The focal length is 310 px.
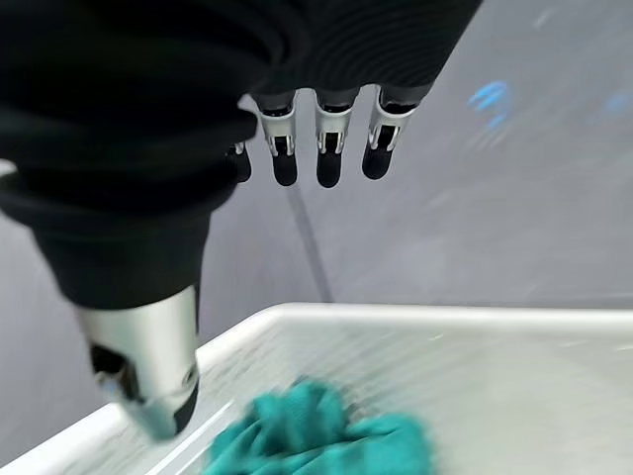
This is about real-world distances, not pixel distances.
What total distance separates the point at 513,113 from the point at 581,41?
8.2 cm

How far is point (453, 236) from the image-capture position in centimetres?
41.1

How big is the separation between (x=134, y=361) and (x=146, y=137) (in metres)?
0.047

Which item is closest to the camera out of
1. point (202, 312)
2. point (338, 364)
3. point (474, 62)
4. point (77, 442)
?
point (77, 442)

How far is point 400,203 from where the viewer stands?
1.455ft

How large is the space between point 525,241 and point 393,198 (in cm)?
16.7

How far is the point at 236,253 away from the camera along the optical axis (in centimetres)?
65.5

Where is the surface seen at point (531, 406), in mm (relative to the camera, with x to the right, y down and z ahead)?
(133, 89, 180)

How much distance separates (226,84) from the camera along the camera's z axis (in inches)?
2.04

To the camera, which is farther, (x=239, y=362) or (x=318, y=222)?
(x=318, y=222)

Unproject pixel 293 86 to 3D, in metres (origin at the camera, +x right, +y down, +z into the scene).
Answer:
(-0.002, -0.038, 0.073)

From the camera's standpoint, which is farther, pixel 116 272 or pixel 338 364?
pixel 338 364

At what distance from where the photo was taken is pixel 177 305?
0.222ft

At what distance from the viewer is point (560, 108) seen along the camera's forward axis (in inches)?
12.91

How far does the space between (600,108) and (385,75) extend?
38.1cm

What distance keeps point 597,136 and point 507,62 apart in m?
0.120

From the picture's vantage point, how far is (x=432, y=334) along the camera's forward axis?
0.205m

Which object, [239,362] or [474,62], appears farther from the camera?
[474,62]

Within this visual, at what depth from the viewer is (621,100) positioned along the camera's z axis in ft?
0.982

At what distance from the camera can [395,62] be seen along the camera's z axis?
6.8 centimetres

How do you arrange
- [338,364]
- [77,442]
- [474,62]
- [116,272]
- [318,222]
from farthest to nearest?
[318,222]
[474,62]
[338,364]
[77,442]
[116,272]

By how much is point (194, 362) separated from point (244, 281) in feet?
1.928

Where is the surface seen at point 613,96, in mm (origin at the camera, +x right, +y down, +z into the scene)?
(307, -152, 302)
